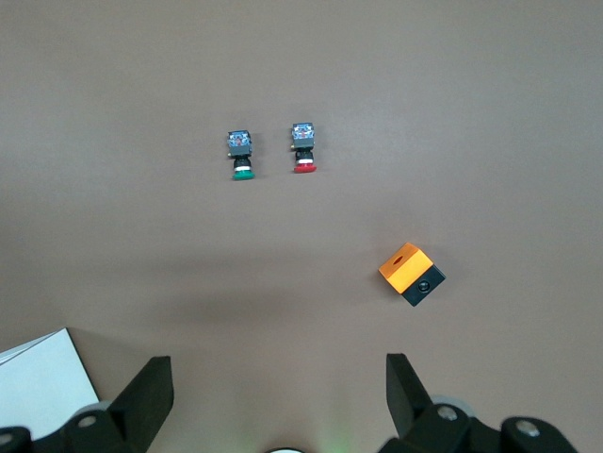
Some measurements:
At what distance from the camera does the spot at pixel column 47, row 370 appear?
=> 60 centimetres
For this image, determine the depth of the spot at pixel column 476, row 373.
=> 68 centimetres
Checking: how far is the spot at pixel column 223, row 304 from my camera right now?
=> 67 centimetres
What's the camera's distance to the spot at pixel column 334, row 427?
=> 69 centimetres
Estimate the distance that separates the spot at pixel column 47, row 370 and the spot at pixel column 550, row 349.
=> 88 centimetres
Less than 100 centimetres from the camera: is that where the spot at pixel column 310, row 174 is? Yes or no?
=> yes
